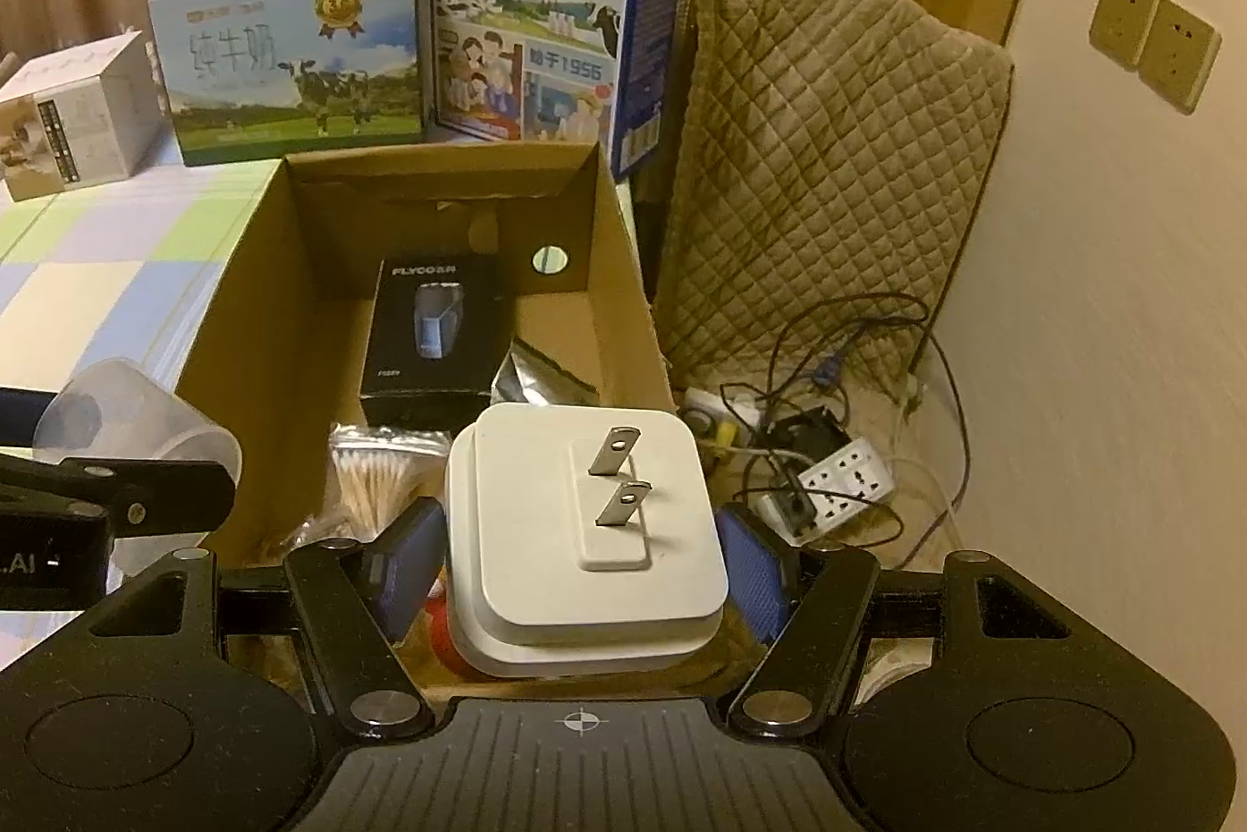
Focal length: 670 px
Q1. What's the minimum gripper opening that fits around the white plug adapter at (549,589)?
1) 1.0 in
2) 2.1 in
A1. 2) 2.1 in

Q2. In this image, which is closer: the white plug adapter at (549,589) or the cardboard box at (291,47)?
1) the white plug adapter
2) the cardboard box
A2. 1) the white plug adapter

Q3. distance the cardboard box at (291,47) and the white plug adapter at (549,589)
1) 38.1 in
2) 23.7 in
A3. 2) 23.7 in

